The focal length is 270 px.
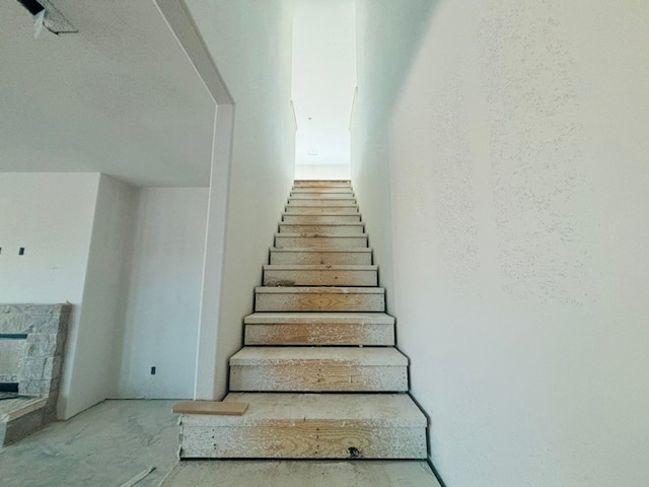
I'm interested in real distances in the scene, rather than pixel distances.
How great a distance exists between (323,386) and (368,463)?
385mm

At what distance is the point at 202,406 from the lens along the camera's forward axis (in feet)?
3.89

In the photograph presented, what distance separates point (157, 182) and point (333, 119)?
12.2 feet

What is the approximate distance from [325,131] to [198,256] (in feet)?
13.5

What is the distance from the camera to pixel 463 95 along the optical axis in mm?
867

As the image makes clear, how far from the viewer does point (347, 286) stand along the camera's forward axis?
7.29 feet

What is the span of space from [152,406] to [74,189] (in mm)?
2566

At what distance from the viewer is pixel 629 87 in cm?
40

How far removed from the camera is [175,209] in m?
3.52

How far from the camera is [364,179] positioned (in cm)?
300

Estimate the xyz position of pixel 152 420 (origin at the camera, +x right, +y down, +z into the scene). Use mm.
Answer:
(-1722, 1773, 2689)

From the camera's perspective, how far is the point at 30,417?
2387 mm

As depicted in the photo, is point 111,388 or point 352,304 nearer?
point 352,304

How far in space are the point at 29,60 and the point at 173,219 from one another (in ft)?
6.94

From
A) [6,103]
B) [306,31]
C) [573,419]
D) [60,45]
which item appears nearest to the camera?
[573,419]

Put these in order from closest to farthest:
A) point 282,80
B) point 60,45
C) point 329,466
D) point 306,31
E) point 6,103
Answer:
point 329,466, point 60,45, point 6,103, point 282,80, point 306,31

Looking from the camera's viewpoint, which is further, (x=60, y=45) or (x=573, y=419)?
(x=60, y=45)

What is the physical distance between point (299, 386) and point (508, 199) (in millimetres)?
1277

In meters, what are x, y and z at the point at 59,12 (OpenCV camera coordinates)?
(-1.25, -1.08, 1.26)

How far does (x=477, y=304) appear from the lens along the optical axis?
0.79 metres

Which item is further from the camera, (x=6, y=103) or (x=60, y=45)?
(x=6, y=103)

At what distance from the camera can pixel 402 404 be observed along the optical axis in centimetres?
127

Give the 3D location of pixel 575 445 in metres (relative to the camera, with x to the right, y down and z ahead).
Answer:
(0.46, 0.37, 0.49)
